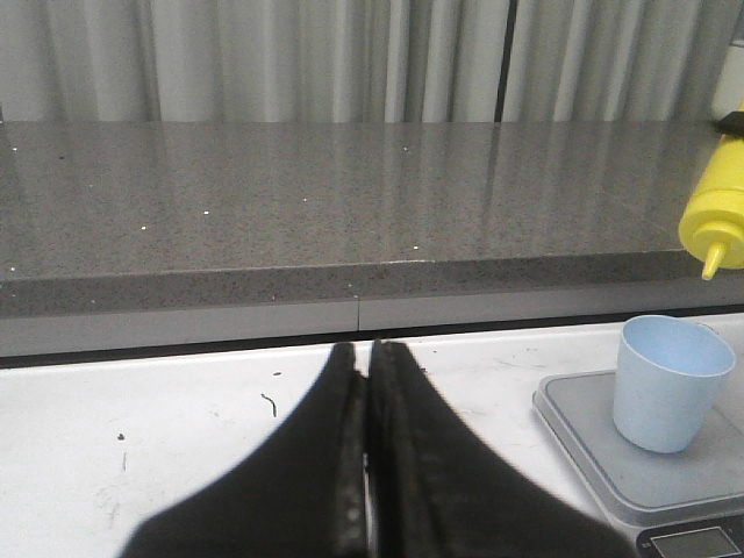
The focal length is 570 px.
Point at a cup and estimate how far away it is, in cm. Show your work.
Location: (652, 412)
Edge pixels: (655, 451), (684, 320)
Span in pixels = sqrt((684 - 655)^2 + (451 - 320)^2) = 134 px
Physical span ≈ 10.2 cm
Depth = focal length * physical span / span in pixels = 570 * 10.2 / 134 = 43.4 cm
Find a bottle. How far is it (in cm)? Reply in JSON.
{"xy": [712, 223], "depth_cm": 41.5}
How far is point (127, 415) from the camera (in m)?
0.503
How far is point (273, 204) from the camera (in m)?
0.722
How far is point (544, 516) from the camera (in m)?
0.062
